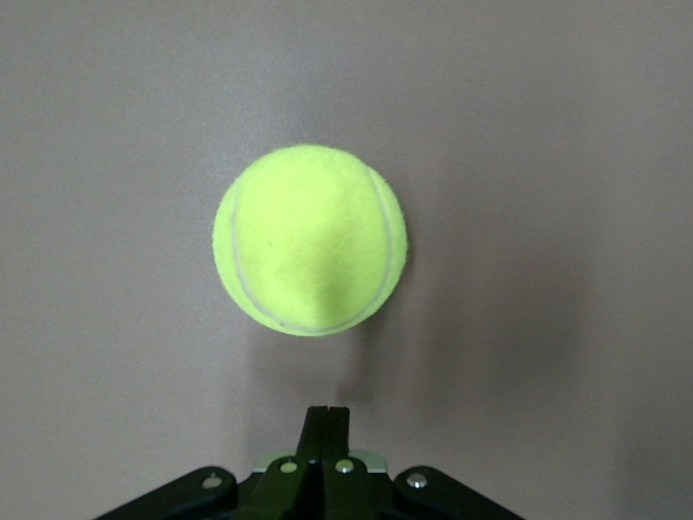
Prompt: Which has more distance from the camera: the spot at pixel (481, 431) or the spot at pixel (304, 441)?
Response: The spot at pixel (481, 431)

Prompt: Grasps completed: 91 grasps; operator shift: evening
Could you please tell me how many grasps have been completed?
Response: A total of 91 grasps have been completed.

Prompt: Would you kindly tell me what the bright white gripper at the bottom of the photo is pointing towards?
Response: The gripper is actually mostly black, and it is pointing towards a tennis ball.

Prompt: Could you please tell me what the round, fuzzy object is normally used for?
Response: Playing tennis

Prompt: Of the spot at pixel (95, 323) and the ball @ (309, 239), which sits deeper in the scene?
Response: The spot at pixel (95, 323)

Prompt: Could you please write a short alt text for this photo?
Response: A bright yellow-green tennis ball rests on a plain grey surface in front of a black gripper.

